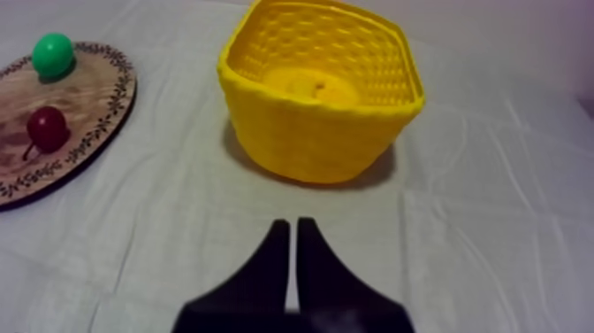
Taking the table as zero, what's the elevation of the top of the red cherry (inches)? About 1.6 in
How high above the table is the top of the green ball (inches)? About 2.2 in
